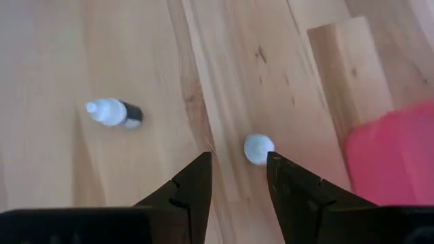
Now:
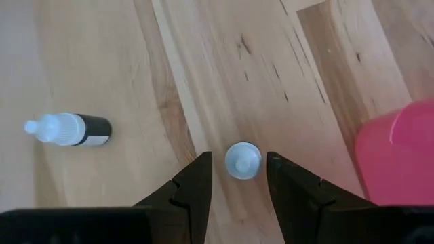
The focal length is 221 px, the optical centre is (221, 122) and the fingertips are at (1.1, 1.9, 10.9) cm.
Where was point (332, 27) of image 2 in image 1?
[335, 47]
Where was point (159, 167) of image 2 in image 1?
[181, 151]
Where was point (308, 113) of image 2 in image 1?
[310, 115]
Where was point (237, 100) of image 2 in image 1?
[251, 99]
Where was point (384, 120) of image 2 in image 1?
[370, 124]
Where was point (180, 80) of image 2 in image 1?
[205, 79]
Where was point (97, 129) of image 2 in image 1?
[133, 115]
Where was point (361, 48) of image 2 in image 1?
[357, 65]
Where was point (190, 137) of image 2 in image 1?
[210, 127]
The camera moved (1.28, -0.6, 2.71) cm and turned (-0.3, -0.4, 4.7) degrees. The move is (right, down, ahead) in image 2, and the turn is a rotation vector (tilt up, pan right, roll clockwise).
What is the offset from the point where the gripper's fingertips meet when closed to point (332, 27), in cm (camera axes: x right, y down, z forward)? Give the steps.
Match in image 1: (335, 47)
Lens distortion: small
Without the rotation = (335, 47) rotated by (0.3, 0.4, -4.7) degrees = (331, 36)
Disparity in y = 36 - 27 = 9 px, too small to triangulate
Estimated depth ≈ 13.6 cm
Right of the camera ≈ 6.9 cm
Down from the camera ≈ -6.0 cm
From the fingertips = (right, down, depth) - fingertips = (6.9, -6.0, 13.6) - (1.1, 1.9, 10.9) = (5.8, -7.9, 2.7) cm
Is that point where the fingertips would close? no
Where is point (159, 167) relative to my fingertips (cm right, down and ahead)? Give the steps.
Match in image 1: (181, 151)
Lens distortion: small
Without the rotation = (181, 151) rotated by (0.3, 0.4, -4.7) degrees = (185, 153)
Disparity in x = 185 - 159 = 26 px
Pixels from centre = 185 - 221 = -36 px
Depth = (focal length · move right - pixels from centre · move ahead) / disparity = (221 · 1.28 - (-36) · 2.71) / 26 = (282.88 - (-97.56)) / 26 = 380.44 / 26 = 14.6 cm
Right of the camera = (x - centre x) · depth / focal length = (159 - 221) · 14.6 / 221 = -4.1 cm
Down from the camera = (y - centre y) · depth / focal length = (167 - 122) · 14.6 / 221 = 3.0 cm
From the fingertips = (right, down, depth) - fingertips = (-4.1, 3.0, 14.6) - (1.1, 1.9, 10.9) = (-5.2, 1.1, 3.7) cm
Is that point where the fingertips would close? no
